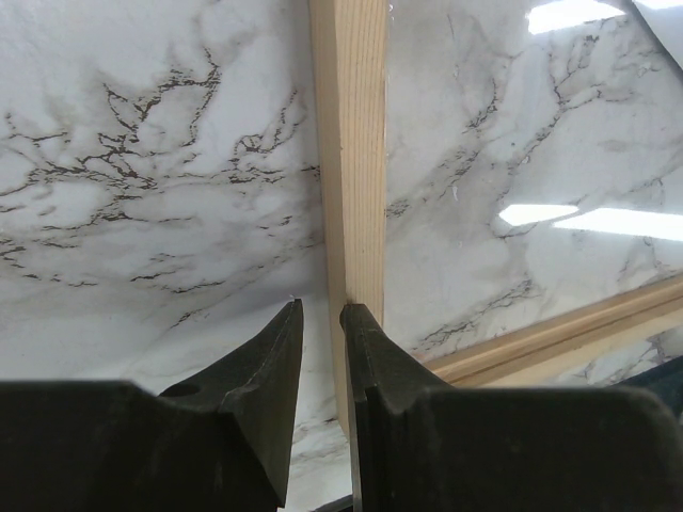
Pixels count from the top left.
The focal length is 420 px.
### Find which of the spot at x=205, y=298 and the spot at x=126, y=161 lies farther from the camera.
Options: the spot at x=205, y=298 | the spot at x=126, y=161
the spot at x=205, y=298

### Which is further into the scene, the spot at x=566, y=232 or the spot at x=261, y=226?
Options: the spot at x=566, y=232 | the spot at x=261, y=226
the spot at x=566, y=232

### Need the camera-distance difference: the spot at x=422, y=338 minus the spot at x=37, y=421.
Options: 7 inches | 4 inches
7 inches

